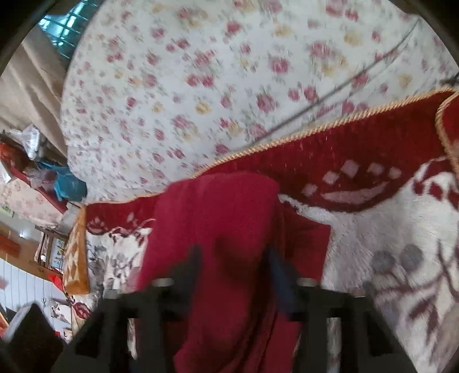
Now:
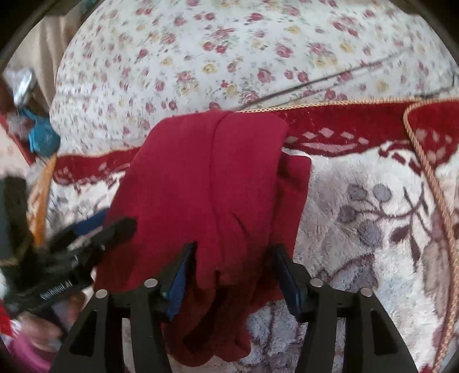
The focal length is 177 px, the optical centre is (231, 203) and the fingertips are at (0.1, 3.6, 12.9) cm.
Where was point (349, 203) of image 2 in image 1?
[371, 279]
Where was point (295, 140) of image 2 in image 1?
[314, 190]
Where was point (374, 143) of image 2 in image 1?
[407, 173]
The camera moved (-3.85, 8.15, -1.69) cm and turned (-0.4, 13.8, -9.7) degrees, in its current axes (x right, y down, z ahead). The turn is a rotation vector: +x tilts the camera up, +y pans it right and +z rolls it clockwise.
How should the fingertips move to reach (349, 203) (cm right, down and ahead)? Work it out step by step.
Match in image 1: (371, 279)
Lens distortion: too large to triangulate
Estimated depth ≈ 14.6 cm
Right of the camera ≈ 11.7 cm
Down from the camera ≈ 0.0 cm
From the fingertips = (right, down, depth) - fingertips = (11.7, 0.0, 14.6) - (0.1, 3.6, 12.9) = (11.6, -3.6, 1.7) cm
If I closed now, would that point be between the fingertips? no
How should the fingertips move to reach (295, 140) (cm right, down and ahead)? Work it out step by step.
Match in image 1: (314, 190)
Lens distortion: too large to triangulate
Estimated depth ≈ 21.8 cm
Right of the camera ≈ 8.8 cm
Down from the camera ≈ -8.6 cm
From the fingertips = (right, down, depth) - fingertips = (8.8, -8.6, 21.8) - (0.1, 3.6, 12.9) = (8.7, -12.2, 8.9) cm
If I closed now, would that point be between the fingertips? no
